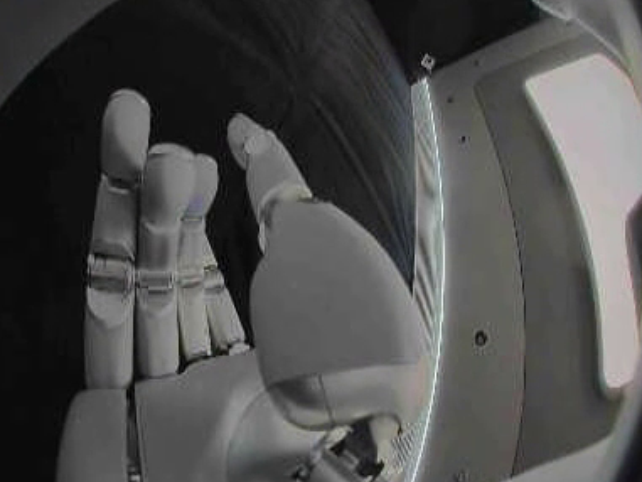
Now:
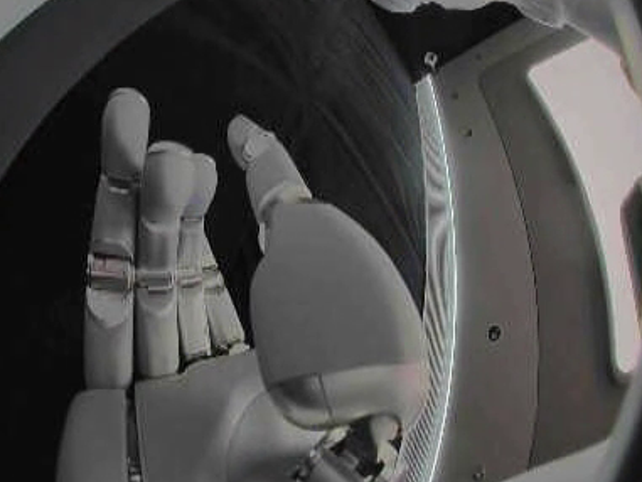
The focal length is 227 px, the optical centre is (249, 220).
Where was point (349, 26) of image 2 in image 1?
[347, 22]
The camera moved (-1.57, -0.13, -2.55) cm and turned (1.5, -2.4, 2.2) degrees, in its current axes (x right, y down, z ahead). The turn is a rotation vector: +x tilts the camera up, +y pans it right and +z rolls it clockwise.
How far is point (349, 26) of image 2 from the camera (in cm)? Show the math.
Match in image 1: (347, 22)
Lens distortion: too large to triangulate
Depth ≈ 147.7 cm
